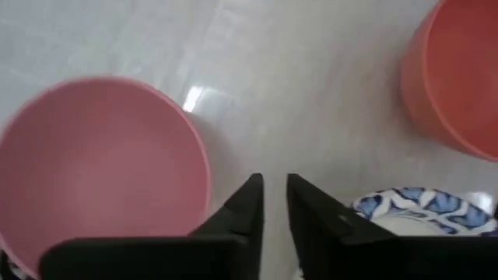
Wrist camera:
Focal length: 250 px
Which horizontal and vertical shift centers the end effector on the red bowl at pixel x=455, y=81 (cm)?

Right 18.7 cm and up 2.8 cm.

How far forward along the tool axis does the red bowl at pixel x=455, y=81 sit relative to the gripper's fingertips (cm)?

Approximately 15.1 cm.

